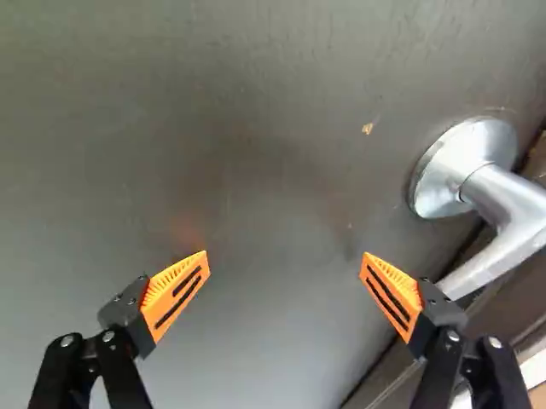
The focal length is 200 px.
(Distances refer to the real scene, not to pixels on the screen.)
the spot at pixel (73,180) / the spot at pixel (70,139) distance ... 2.4 cm.
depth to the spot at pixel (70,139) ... 10.6 cm.
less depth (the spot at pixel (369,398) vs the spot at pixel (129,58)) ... The spot at pixel (129,58).
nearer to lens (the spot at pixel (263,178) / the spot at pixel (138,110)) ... The spot at pixel (138,110).
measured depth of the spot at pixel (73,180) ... 11.6 cm.
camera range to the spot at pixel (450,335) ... 10.0 cm.
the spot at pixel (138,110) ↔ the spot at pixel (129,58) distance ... 2.3 cm.
